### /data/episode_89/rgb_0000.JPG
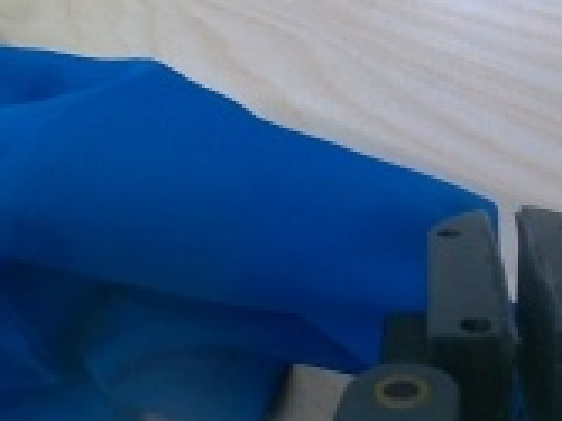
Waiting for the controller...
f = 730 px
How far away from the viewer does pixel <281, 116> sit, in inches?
8.2 inches

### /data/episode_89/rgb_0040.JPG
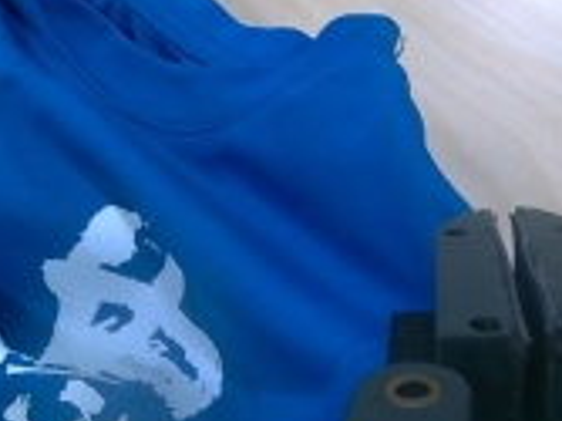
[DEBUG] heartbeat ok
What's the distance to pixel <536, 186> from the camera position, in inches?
8.4 inches

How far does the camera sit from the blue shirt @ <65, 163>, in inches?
7.8 inches

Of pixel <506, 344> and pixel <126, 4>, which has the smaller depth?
Pixel <506, 344>

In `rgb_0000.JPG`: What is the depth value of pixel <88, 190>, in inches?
5.9 inches

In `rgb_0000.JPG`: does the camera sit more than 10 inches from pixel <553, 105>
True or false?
False

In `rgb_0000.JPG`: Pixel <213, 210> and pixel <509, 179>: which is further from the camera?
Pixel <509, 179>

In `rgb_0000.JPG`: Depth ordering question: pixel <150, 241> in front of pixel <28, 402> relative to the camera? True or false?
True

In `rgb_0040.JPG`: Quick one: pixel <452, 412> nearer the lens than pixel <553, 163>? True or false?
True

